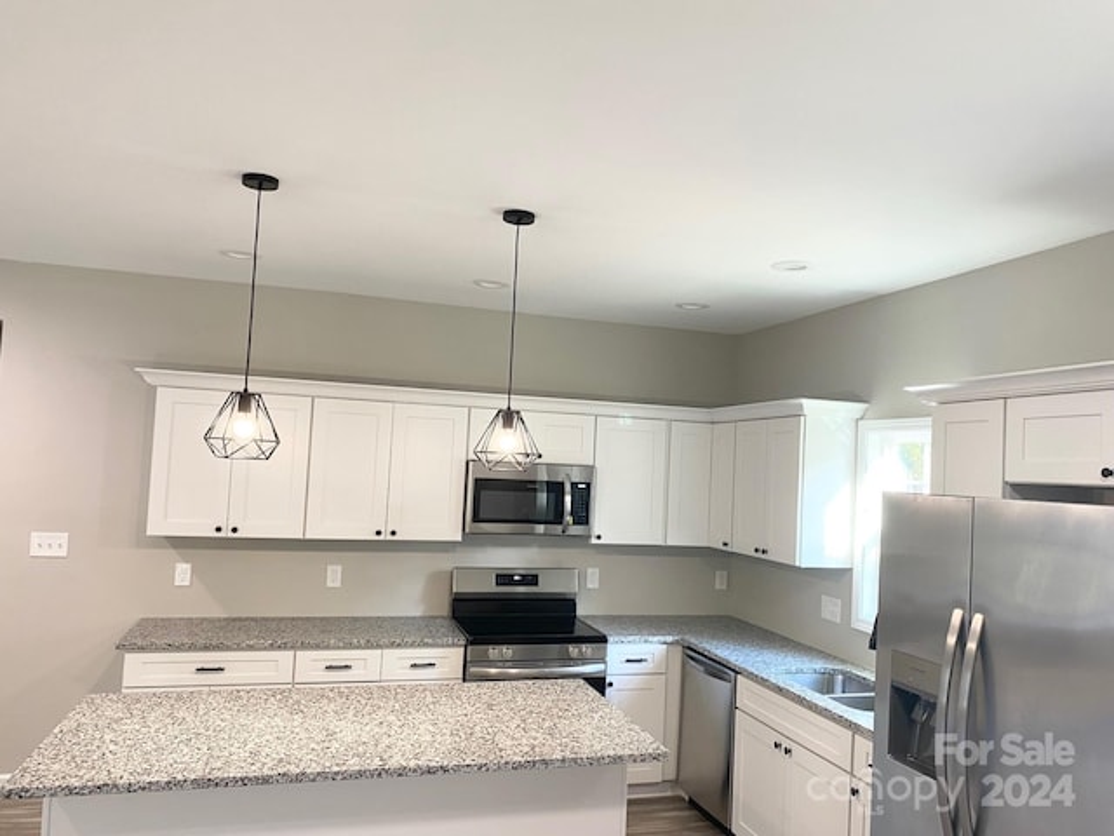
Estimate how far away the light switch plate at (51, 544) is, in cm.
410.0
